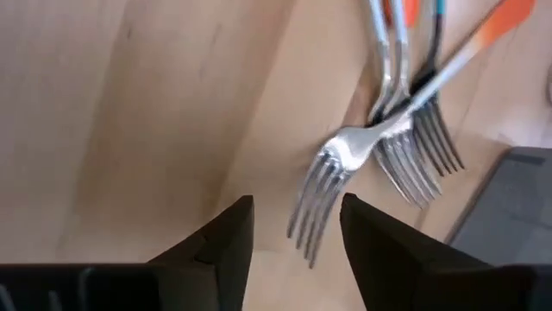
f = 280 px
depth at the point at x=402, y=29	0.125 metres
the point at x=366, y=285 distance to camera	0.085 metres
distance camera to the point at x=43, y=151	0.079 metres
nearer of the point at x=172, y=154 and the point at x=395, y=239	the point at x=395, y=239
the point at x=42, y=69 observed depth	0.074 metres
